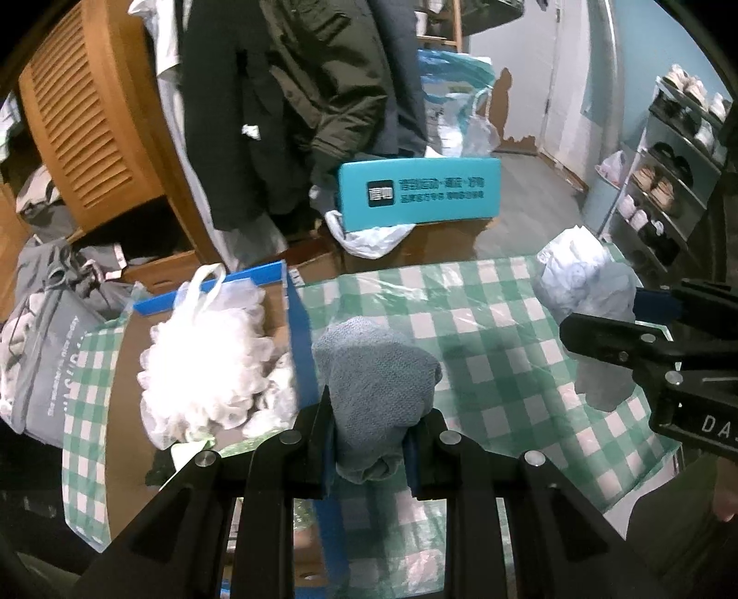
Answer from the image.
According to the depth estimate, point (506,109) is 121.1 cm from the camera.
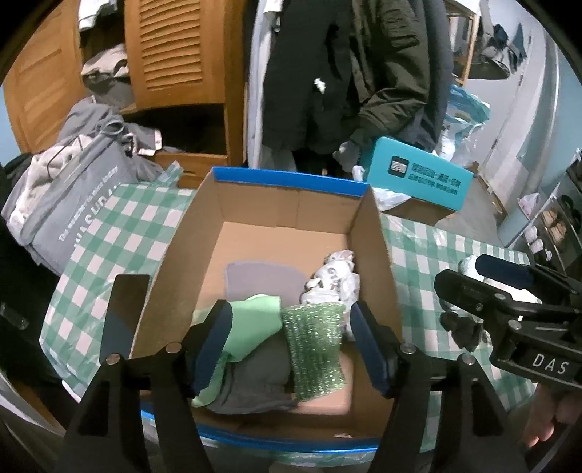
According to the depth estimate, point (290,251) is 34.5 cm from the camera.
